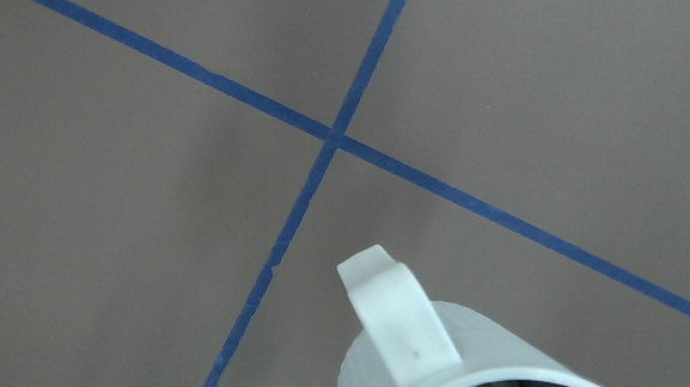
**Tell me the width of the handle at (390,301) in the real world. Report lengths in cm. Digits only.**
1.8

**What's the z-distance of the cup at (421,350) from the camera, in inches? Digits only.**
5.5

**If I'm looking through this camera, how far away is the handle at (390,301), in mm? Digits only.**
147

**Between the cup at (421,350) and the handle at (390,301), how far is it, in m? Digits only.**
0.015

